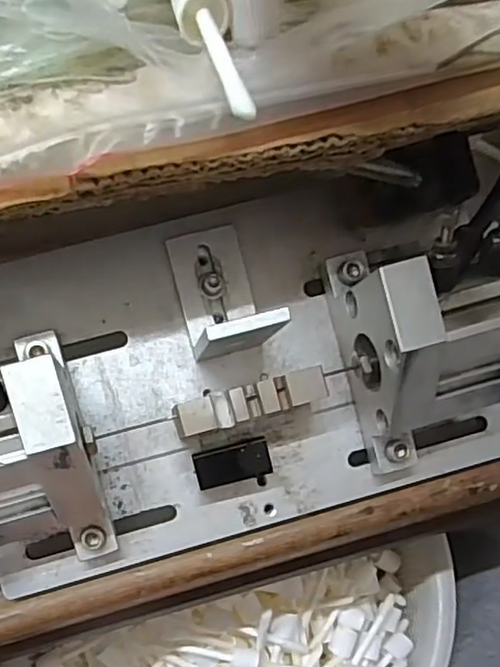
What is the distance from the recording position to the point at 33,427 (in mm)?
232

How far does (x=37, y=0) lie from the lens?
23.1cm

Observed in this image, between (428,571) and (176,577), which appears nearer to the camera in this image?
(176,577)

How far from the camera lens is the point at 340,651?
45.6cm

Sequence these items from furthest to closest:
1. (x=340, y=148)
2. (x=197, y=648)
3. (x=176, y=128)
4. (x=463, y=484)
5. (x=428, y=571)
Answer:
(x=428, y=571), (x=197, y=648), (x=463, y=484), (x=340, y=148), (x=176, y=128)

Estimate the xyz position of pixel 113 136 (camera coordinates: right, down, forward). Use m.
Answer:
(-0.047, -0.063, 0.227)

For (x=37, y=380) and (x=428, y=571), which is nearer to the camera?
(x=37, y=380)

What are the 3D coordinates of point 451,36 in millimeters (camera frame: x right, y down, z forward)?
(70, -101, 261)

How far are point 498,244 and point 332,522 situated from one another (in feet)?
0.49

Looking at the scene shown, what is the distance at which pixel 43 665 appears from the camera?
442 mm

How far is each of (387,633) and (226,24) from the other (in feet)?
1.41

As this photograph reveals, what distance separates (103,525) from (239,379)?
10.0 centimetres

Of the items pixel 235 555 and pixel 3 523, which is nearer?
pixel 3 523

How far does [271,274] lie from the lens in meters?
0.33

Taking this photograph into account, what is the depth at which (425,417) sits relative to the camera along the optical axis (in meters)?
0.29

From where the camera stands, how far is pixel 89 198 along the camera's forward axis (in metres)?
0.24

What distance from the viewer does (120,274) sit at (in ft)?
1.05

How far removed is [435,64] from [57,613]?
0.930 ft

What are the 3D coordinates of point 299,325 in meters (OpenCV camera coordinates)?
(0.024, -0.001, 0.330)

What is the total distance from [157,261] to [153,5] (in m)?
0.10

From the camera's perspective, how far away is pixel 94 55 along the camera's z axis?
0.26 meters

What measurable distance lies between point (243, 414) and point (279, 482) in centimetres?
5.3

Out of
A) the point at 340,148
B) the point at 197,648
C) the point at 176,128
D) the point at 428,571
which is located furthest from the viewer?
the point at 428,571
